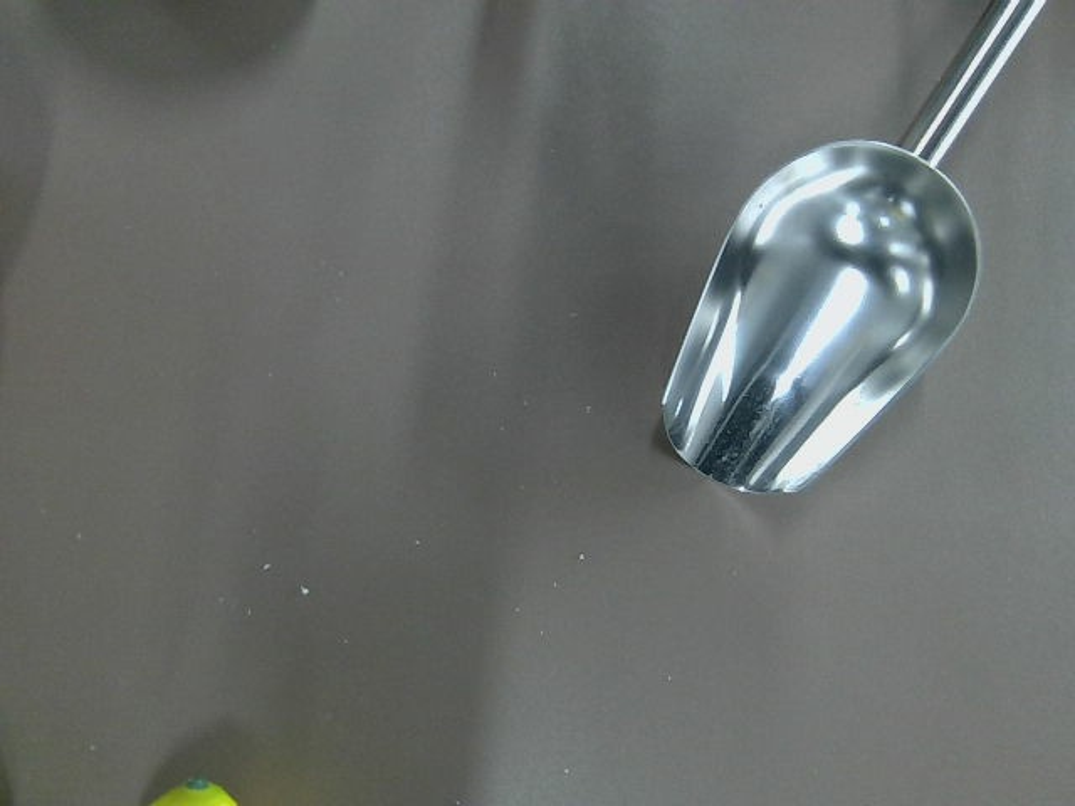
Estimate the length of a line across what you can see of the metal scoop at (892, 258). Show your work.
Physical size ≈ 9.1 cm
Edge pixels: (793, 162), (960, 325)
Size in pixels = √((960 - 793)² + (325 - 162)²) = 233 px
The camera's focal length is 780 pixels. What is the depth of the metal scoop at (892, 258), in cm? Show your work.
Depth = focal length · physical size / size in pixels = 780 · 9.1 / 233 = 30.5 cm
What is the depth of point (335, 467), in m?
0.333
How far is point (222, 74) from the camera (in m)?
0.358
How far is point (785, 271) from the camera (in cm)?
31.9
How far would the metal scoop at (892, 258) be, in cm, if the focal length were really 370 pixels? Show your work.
Depth = focal length · physical size / size in pixels = 370 · 9.1 / 233 = 14.5 cm
